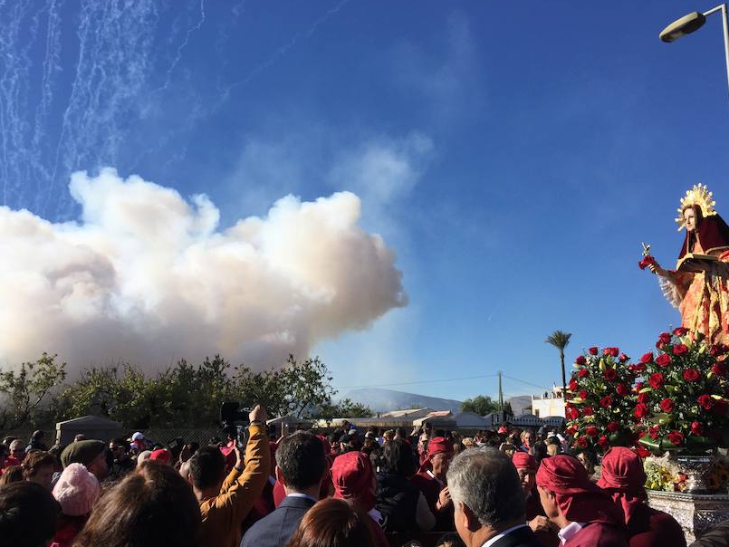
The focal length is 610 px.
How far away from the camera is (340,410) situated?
49721 millimetres

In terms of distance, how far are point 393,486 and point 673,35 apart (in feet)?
29.3

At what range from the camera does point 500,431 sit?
1519cm

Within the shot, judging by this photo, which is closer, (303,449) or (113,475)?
(303,449)

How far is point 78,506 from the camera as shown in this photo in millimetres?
3668

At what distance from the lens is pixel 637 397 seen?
663 centimetres

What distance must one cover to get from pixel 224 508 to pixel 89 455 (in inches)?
85.1

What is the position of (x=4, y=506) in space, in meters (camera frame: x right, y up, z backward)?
(-1.40, -0.91, -2.41)

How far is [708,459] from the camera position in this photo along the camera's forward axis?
580 centimetres

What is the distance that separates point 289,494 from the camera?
335 centimetres

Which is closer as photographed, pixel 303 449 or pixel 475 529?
pixel 475 529

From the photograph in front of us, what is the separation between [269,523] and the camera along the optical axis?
10.2ft

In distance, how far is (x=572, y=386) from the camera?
736cm

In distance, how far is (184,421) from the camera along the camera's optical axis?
122 ft

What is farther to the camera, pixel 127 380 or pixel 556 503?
pixel 127 380

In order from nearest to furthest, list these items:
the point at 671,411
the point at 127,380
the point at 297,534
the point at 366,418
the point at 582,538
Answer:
the point at 297,534, the point at 582,538, the point at 671,411, the point at 127,380, the point at 366,418

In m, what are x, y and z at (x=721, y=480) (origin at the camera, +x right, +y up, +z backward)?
(3.44, -1.99, -5.82)

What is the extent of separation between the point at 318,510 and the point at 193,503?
1.62 feet

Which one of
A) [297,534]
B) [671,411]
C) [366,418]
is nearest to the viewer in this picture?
[297,534]

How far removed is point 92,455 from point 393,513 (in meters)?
2.62

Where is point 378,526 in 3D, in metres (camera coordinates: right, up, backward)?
(0.07, -1.26, -3.03)

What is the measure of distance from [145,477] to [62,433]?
18.6m

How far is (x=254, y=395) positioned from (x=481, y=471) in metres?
39.8
